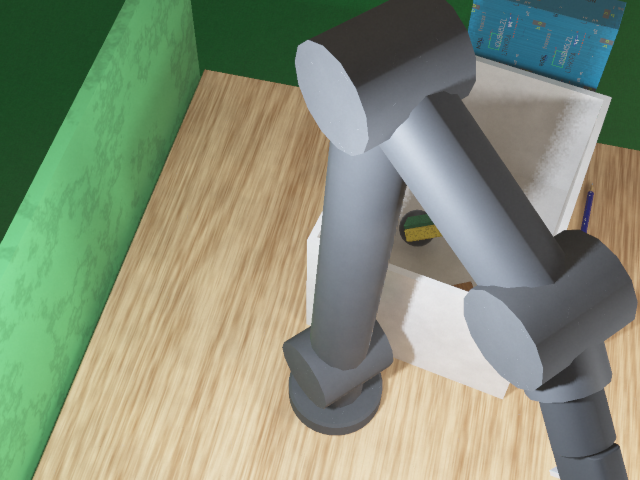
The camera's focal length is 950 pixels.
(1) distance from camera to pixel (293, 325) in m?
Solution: 1.39 metres
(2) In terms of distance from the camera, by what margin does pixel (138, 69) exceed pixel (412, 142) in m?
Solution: 0.64 metres
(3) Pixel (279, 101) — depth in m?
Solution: 1.64 metres
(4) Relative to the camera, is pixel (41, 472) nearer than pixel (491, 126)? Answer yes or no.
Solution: yes
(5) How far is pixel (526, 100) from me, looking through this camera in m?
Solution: 1.41 metres
